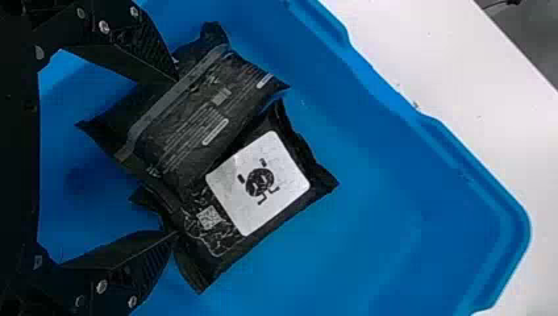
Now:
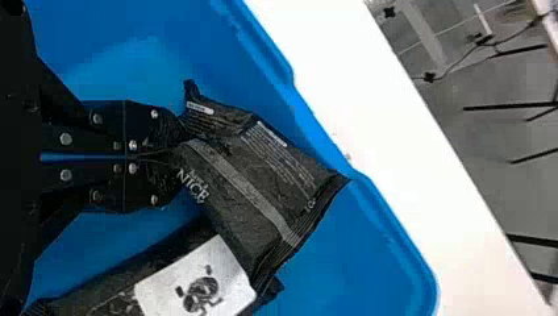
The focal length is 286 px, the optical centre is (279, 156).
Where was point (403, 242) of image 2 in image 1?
[484, 180]
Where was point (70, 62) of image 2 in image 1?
hidden
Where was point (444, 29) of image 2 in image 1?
out of view
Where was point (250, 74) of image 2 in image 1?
[306, 41]
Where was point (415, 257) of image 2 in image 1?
[500, 193]
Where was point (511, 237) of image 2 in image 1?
out of view
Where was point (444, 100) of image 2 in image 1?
[540, 22]
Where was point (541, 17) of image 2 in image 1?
out of view
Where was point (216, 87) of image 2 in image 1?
[277, 61]
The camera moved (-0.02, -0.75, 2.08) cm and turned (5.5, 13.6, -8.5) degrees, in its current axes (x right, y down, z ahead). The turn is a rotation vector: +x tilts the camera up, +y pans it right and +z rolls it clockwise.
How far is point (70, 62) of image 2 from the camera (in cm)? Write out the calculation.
Same point in image 1: hidden, so can't triangulate
Depth by eye ≈ 18.4 cm
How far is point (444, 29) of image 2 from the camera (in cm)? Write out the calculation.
Same point in image 1: out of view, so can't triangulate
Depth by eye ≈ 160.4 cm
